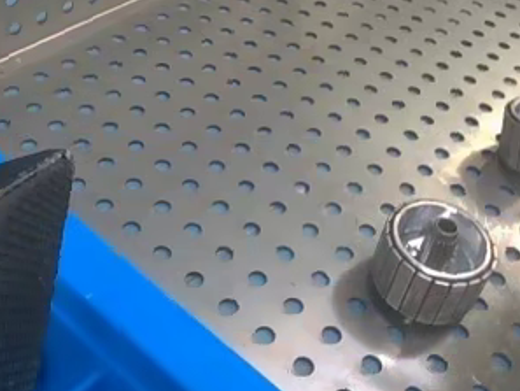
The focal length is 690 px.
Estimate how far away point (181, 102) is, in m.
0.300
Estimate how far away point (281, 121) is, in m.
0.297
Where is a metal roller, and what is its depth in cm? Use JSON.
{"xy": [433, 258], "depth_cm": 22.1}
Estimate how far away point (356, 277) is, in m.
0.236
